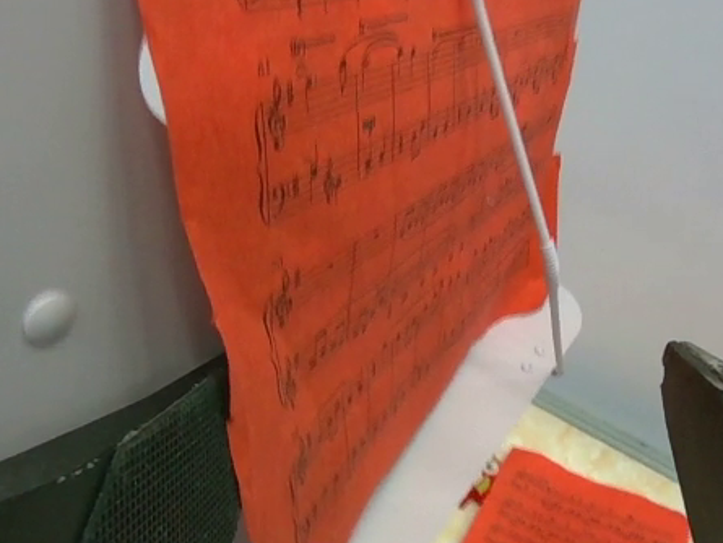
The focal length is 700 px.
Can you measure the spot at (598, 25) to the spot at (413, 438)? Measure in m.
0.533
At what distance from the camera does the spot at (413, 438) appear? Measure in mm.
237
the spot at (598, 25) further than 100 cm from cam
Nope.
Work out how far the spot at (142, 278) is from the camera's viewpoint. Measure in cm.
12.6
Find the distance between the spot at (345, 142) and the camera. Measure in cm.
14.7
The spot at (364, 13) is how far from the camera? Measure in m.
0.142
